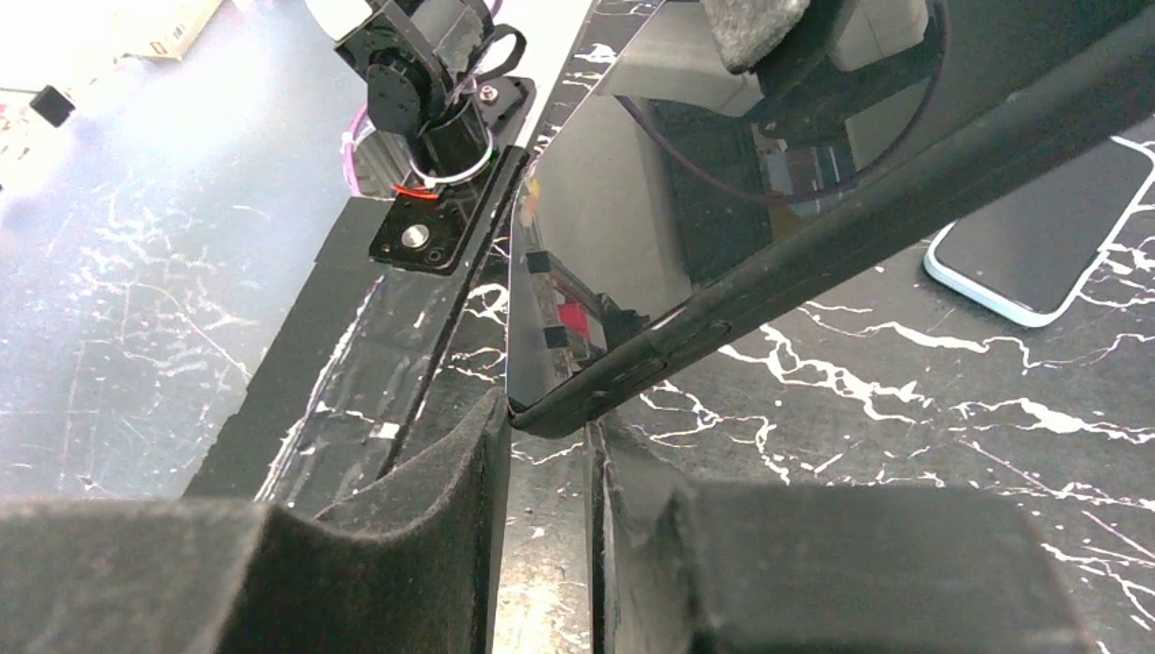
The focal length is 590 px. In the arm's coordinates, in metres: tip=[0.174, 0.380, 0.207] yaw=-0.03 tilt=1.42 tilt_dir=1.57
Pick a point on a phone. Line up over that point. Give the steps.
Phone: pixel (1020, 252)
Where the gripper would land: (547, 402)
Offset right in the picture ~ 0.246 m
Offset up in the picture ~ 0.151 m
Picture right, in the arm's axes = (cos(yaw), sin(yaw)) = (cos(-0.03), sin(-0.03)) = (1.000, -0.030)
Picture up, in the arm's axes = (-sin(yaw), cos(yaw)) = (0.030, 1.000)
Move = offset right * picture right + offset up * picture up = 0.246 * (1.000, -0.030) + 0.151 * (0.030, 1.000) = (0.251, 0.144) m
Target = tip + move = (0.174, 0.380) + (0.251, 0.144) = (0.425, 0.524) m
Distance to move = sqrt(0.251**2 + 0.144**2) = 0.289 m
Lined up to begin with (within 0.02 m)? 0.289 >= 0.02, so no
